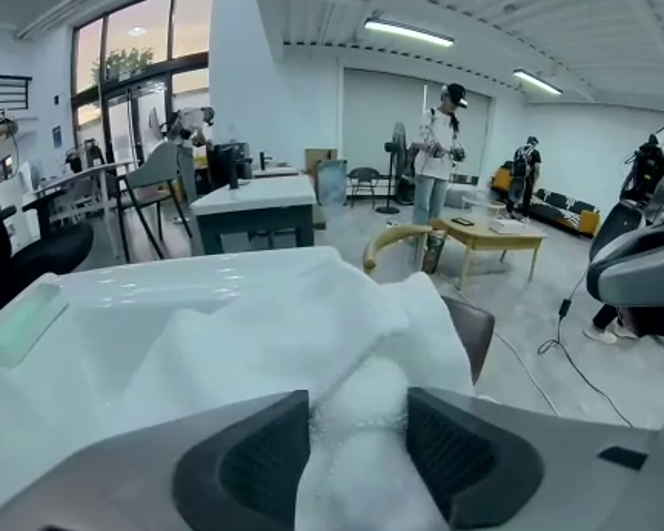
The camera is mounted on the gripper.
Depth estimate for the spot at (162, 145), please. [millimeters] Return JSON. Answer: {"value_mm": 1330}
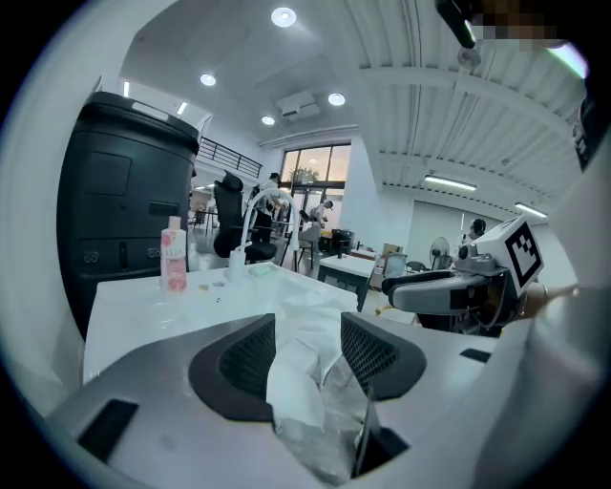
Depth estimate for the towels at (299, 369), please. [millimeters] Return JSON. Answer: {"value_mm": 191}
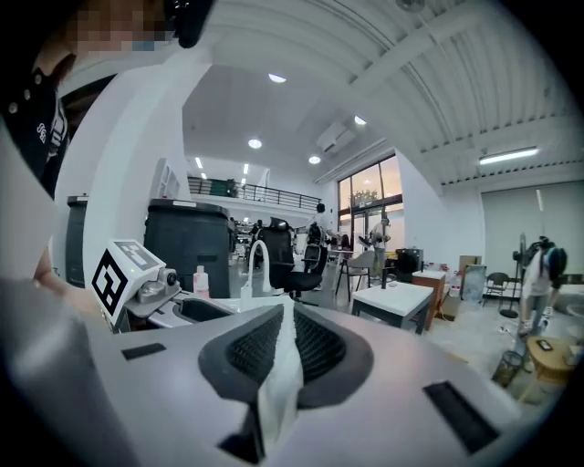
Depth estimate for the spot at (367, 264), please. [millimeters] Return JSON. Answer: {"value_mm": 1846}
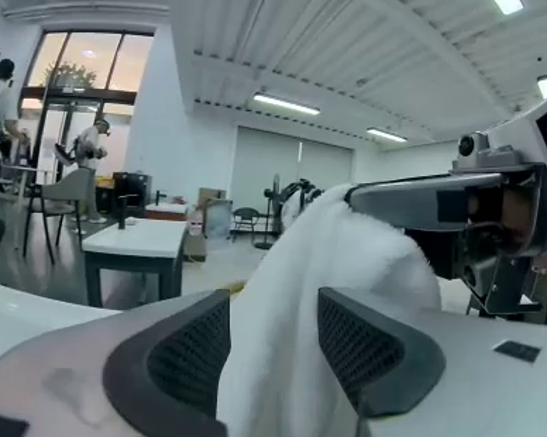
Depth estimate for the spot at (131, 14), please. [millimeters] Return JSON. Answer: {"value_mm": 3061}
